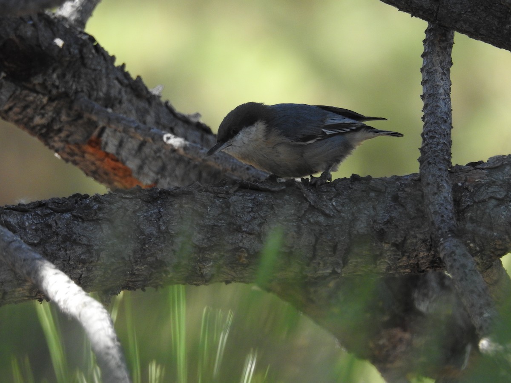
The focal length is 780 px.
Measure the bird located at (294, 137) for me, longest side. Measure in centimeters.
10.3 cm
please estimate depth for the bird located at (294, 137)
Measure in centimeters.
42.8 cm
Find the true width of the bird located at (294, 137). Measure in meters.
0.041 m
